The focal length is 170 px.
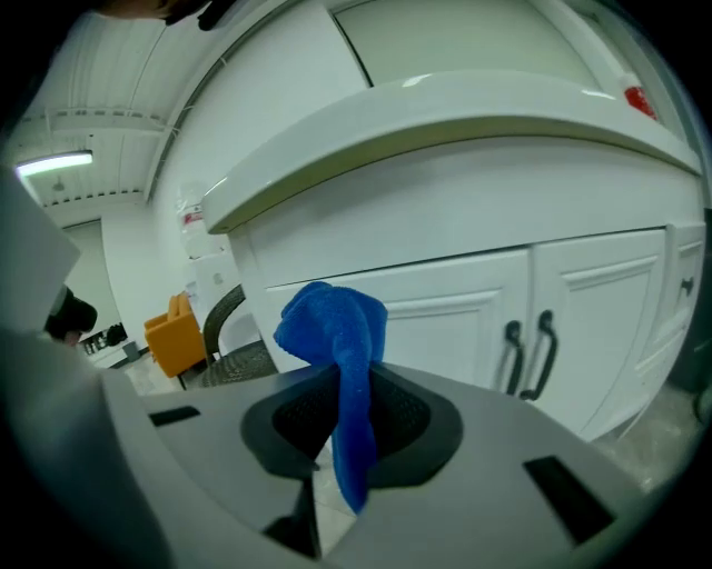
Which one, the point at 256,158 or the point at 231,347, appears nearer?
the point at 256,158

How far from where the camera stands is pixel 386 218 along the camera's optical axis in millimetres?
137

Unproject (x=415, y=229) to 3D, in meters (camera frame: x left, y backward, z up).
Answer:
(-0.048, -0.132, 0.042)

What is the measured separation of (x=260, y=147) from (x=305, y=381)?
19.3cm

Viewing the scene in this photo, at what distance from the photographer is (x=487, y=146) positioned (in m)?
0.091

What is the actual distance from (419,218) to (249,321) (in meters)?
1.076

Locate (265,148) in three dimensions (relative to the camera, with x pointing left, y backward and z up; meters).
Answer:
(0.085, -0.119, 0.121)

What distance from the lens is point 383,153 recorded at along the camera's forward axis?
0.115 metres

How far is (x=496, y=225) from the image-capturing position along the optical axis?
10.8cm

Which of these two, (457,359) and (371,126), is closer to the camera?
(371,126)

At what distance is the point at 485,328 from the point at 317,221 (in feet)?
0.637

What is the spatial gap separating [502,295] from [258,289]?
282mm

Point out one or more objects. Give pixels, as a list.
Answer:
- overhanging counter [467, 123]

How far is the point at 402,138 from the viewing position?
0.097 meters

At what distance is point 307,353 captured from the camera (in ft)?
0.353

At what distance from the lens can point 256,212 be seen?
0.561ft

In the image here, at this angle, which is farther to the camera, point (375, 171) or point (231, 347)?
point (231, 347)

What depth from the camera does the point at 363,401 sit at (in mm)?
90
